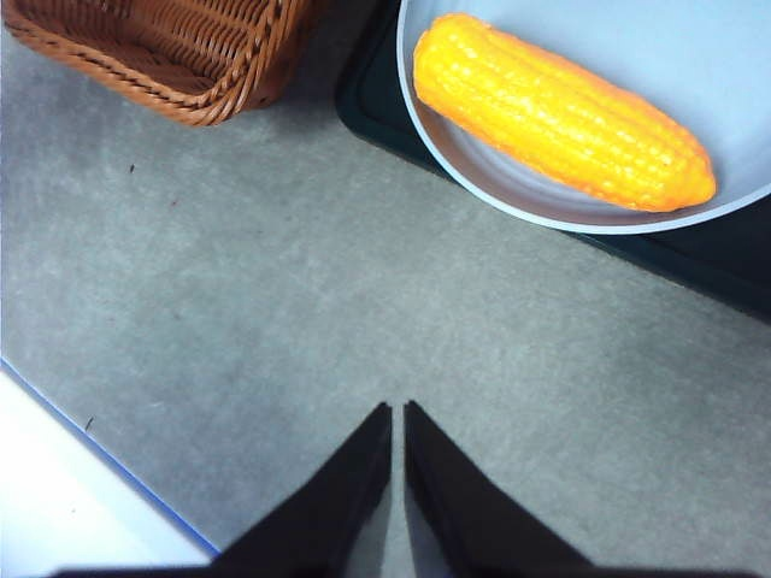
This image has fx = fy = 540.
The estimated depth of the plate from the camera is 24.3 cm.
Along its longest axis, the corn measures 13.5 cm.
